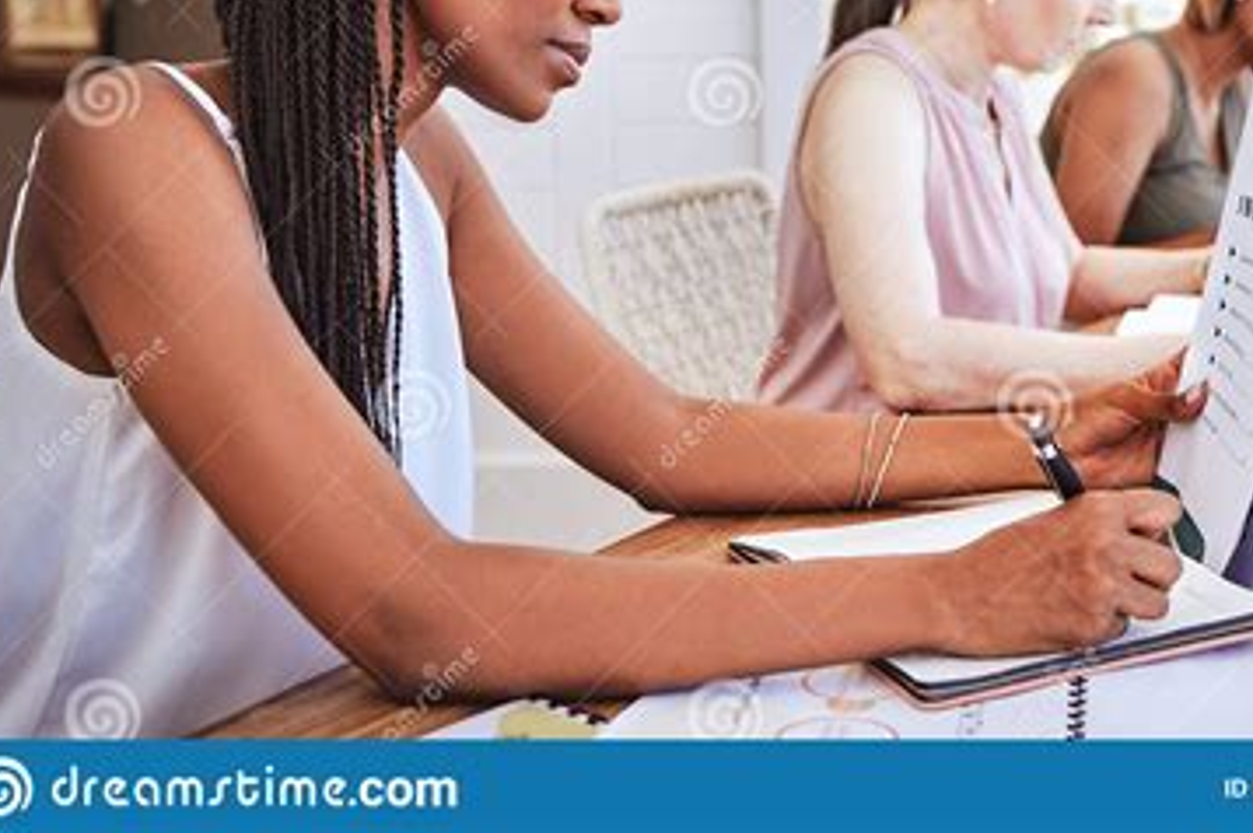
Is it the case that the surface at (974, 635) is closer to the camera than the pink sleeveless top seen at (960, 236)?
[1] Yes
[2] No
[1] Yes
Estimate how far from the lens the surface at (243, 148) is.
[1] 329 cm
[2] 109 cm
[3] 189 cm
[3] 189 cm
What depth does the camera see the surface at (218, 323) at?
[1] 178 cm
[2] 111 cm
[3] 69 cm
[1] 178 cm
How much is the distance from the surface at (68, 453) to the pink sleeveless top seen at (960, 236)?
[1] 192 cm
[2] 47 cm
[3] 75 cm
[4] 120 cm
[4] 120 cm
